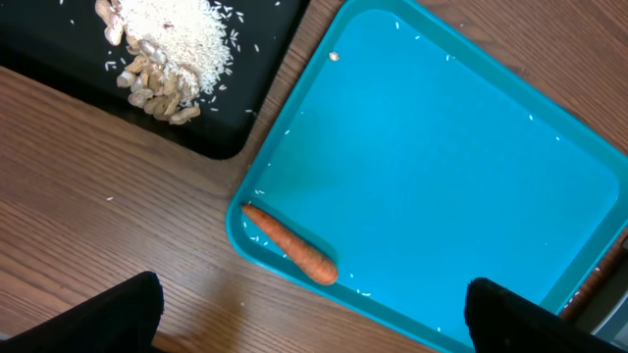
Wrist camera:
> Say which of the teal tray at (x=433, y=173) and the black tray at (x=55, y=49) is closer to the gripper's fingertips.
the teal tray
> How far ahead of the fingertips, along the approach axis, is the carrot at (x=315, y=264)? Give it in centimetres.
18.6 centimetres
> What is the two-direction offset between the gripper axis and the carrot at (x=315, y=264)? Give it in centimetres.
right 0.1 centimetres / down 15.4 centimetres
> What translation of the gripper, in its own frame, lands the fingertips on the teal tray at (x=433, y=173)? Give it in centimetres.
right 12.9 centimetres / down 7.7 centimetres / forward 24.4 centimetres
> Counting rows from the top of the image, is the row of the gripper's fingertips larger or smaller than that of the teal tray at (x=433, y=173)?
larger
